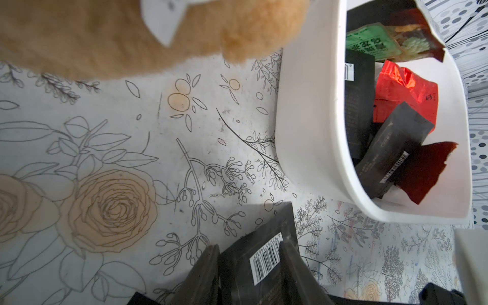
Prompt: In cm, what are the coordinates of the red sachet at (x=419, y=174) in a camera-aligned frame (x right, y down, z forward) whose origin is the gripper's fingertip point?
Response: 15.9, -3.3, 6.2

